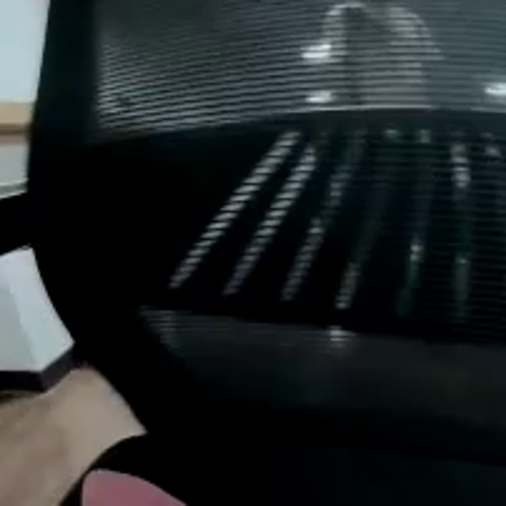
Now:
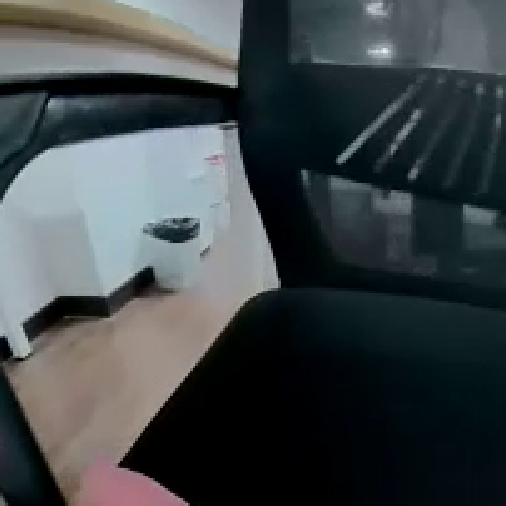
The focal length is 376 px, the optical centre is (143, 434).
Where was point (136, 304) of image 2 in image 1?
[76, 375]
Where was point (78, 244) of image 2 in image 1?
[8, 317]
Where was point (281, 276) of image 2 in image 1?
[143, 422]
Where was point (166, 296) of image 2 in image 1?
hidden
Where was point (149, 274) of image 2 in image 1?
hidden
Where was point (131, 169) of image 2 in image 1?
hidden
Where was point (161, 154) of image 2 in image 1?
hidden
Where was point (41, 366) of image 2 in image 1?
out of view
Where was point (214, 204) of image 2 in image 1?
hidden
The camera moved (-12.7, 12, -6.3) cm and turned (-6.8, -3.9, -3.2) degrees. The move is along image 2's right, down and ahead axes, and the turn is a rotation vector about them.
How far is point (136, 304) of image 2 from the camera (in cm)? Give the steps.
In image 1: (76, 375)
Lens distortion: small
Without the rotation = (76, 375) rotated by (6.8, 3.9, 3.2) degrees = (105, 326)
Shift in x = 105 − 136 = -31 px
Pixels from centre = 105 − 143 = -38 px
Depth = (focal length × move right − pixels from centre × move ahead) / shift = (376 × (-12.7) − (-38) × (-6.3)) / (-31) = (-4775.2 − 239.4) / (-31) = -5014.6 / (-31) = 161.8 cm
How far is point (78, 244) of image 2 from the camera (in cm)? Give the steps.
In image 1: (8, 317)
Lens distortion: too large to triangulate
Depth ≈ 139.7 cm
